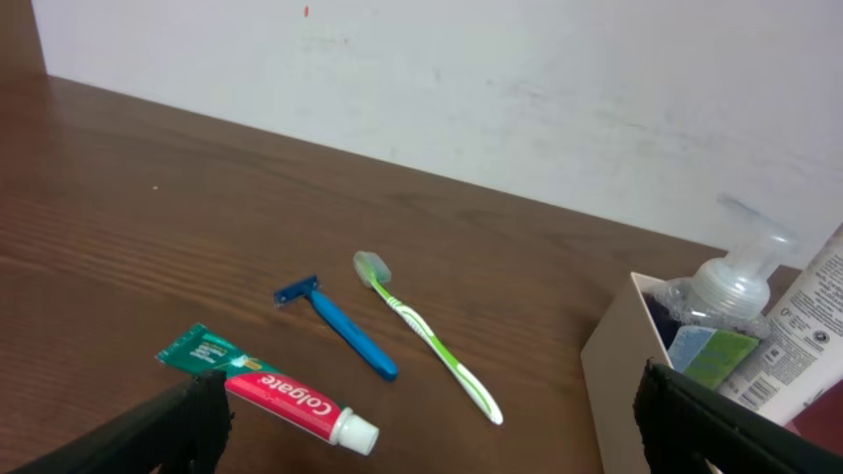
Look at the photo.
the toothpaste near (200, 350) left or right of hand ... Left.
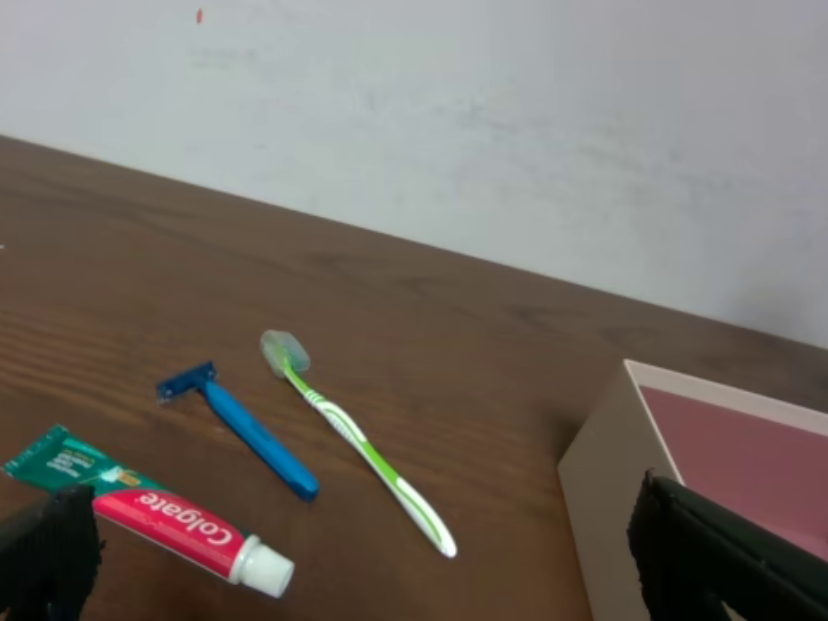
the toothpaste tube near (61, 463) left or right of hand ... Left.
